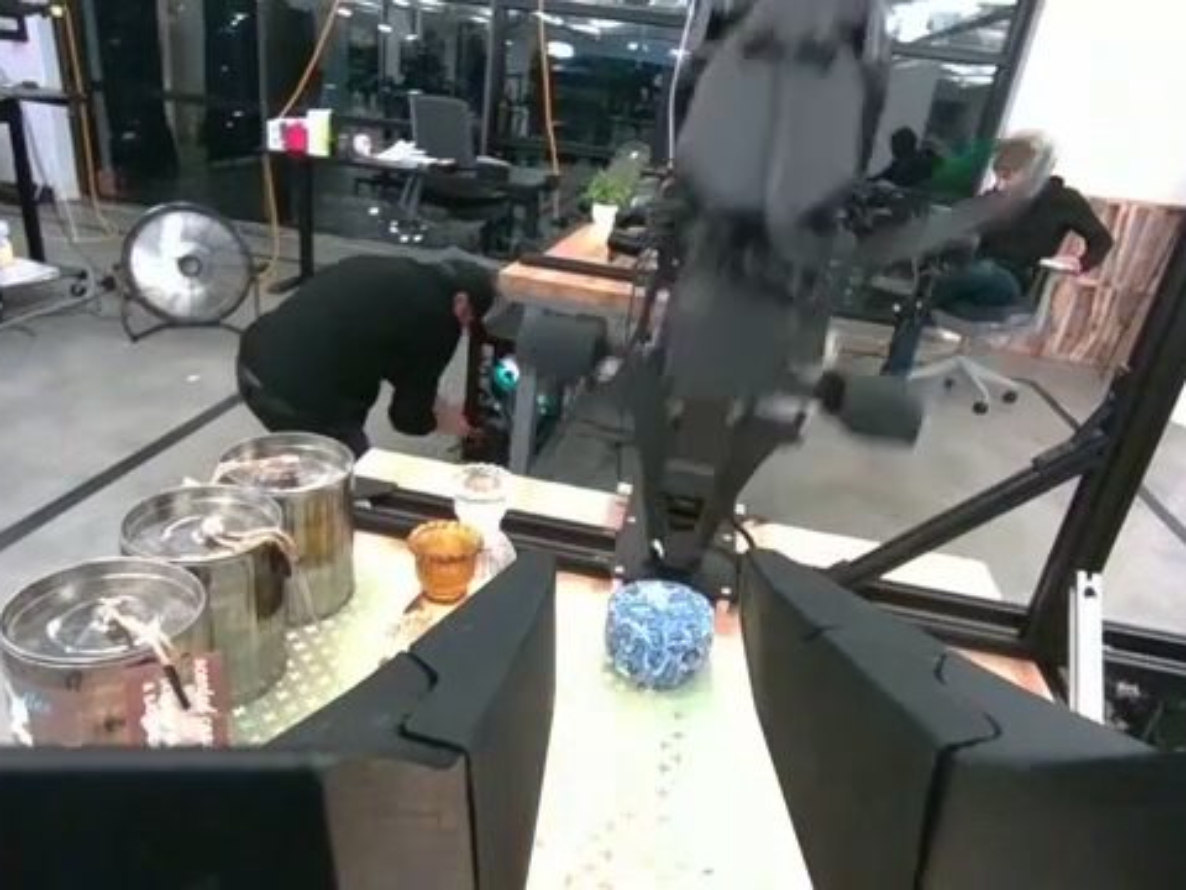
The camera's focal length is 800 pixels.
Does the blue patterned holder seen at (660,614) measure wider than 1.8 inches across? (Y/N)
Y
